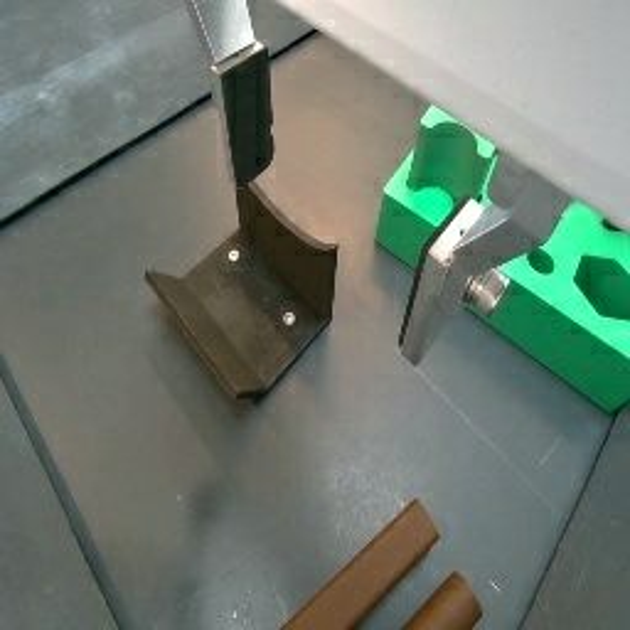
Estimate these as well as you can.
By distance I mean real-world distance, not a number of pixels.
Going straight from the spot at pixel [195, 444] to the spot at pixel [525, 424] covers 26.1 cm.
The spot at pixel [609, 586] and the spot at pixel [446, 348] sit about 15.8 cm from each other.
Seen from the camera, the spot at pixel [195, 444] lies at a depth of 29.5 cm.
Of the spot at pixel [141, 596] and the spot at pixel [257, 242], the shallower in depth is the spot at pixel [141, 596].
